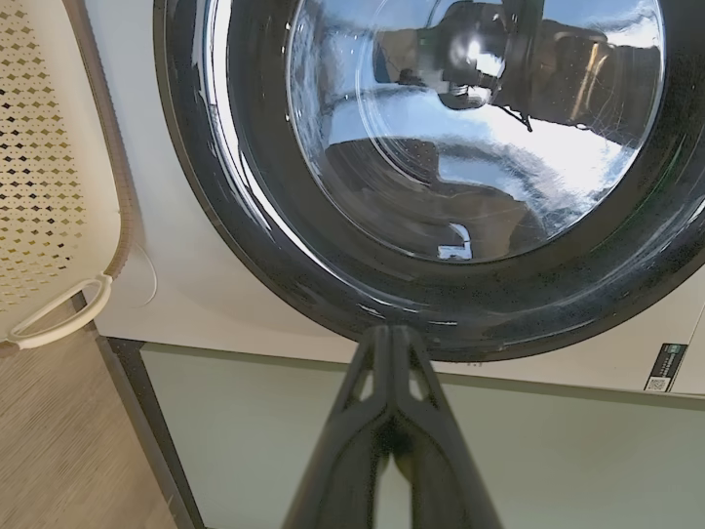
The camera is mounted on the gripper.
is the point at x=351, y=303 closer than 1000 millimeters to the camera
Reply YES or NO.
YES

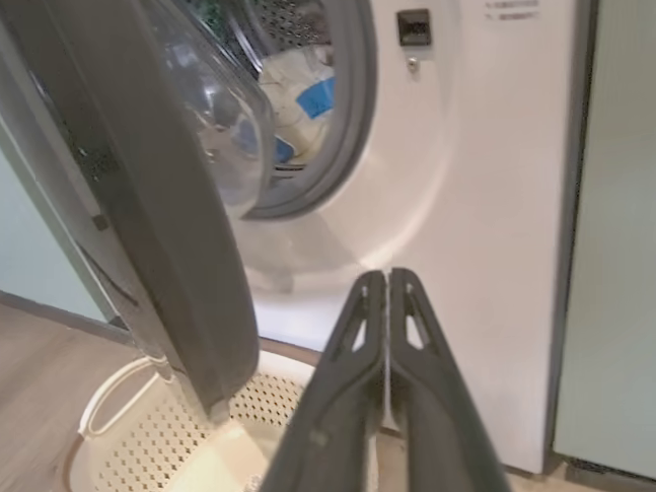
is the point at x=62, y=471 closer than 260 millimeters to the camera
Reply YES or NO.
NO

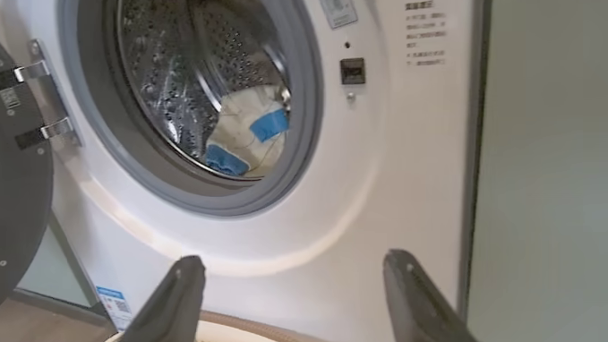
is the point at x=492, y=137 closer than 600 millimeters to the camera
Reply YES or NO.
YES

